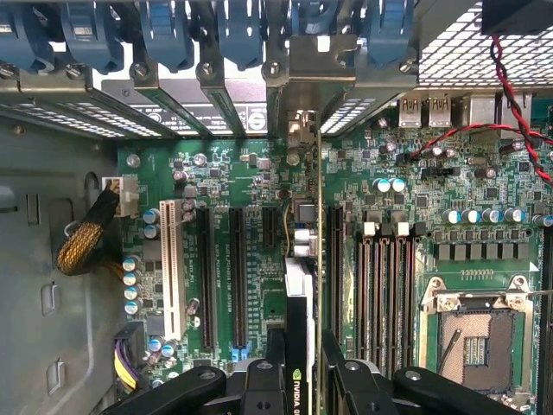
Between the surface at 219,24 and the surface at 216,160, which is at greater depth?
surface at 216,160
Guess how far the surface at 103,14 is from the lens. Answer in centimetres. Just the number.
8.9
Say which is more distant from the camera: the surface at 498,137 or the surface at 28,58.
surface at 498,137
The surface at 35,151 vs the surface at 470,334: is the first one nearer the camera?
Yep.
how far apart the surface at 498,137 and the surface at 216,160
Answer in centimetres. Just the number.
16.8
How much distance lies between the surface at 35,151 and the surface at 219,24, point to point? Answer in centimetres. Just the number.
11.2
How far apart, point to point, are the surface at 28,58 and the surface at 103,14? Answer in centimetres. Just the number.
2.5
